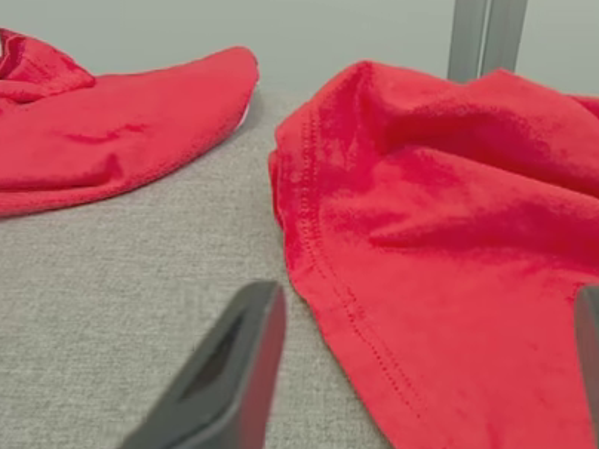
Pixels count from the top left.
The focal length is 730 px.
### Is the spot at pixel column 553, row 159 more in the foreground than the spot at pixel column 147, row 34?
Yep.

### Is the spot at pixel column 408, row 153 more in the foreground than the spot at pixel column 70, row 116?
Yep.

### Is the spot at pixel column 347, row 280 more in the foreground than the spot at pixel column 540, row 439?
Nope.

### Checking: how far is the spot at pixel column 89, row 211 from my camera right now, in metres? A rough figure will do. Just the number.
0.33

